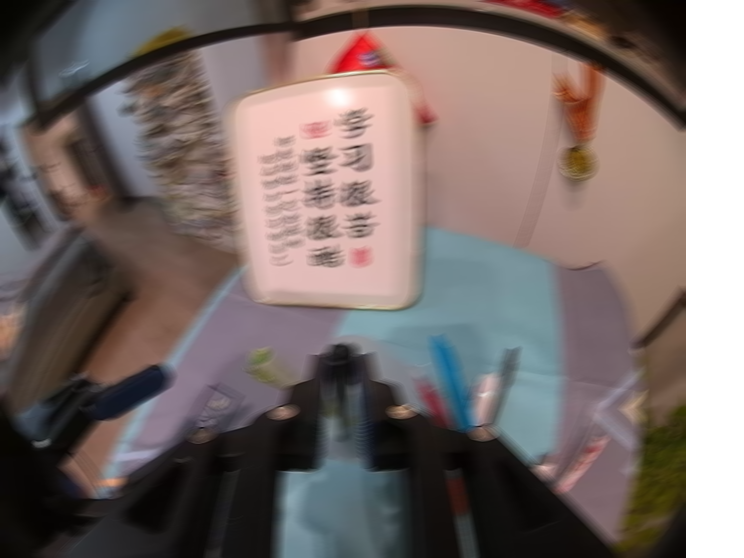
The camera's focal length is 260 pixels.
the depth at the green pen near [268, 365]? 0.122 metres
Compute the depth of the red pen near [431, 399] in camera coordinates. 0.202 metres
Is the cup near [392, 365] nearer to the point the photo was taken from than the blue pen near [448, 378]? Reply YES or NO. NO
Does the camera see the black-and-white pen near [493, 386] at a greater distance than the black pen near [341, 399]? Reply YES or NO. YES
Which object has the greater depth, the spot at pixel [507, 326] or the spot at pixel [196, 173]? The spot at pixel [196, 173]
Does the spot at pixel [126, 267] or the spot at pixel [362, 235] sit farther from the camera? The spot at pixel [126, 267]
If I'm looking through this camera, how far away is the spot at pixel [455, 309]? 0.270 metres
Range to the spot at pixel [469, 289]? 0.284 metres
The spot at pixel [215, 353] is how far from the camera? 0.275 metres
